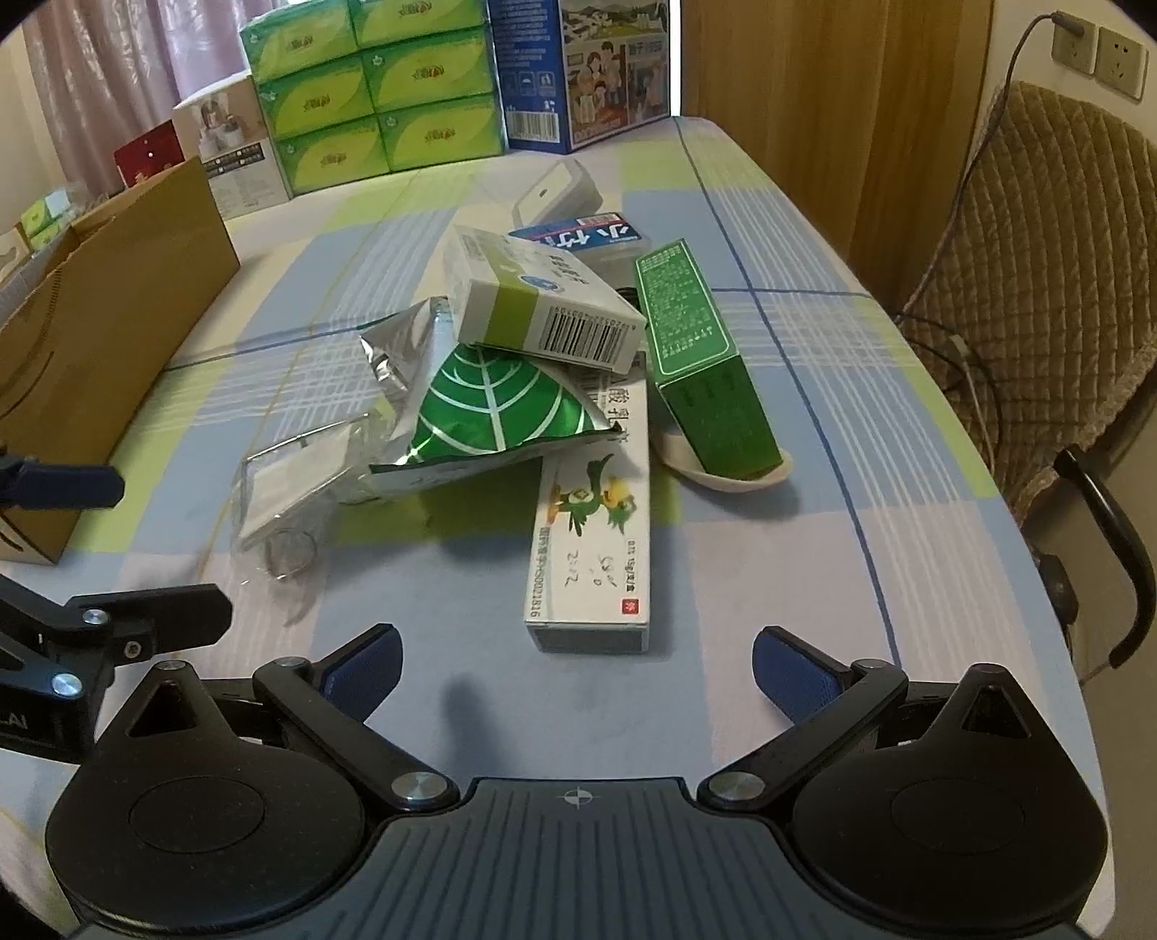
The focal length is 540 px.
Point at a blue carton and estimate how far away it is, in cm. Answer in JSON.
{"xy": [578, 65], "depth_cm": 42.3}
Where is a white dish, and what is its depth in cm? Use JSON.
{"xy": [750, 482], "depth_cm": 19.8}
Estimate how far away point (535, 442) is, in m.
0.18
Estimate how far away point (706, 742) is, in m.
0.16
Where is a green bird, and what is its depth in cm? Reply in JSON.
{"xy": [585, 498], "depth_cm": 18.9}
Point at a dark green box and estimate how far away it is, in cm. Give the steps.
Location: (705, 357)
Edges: (657, 388), (737, 349)
Apparent size = √((737 − 657)² + (388 − 349)²) = 89 px
Physical size ≈ 3.0 cm
Distance = focal length × physical size / apparent size = 540 × 3.0 / 89 = 18.2 cm
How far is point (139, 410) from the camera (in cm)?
30.1
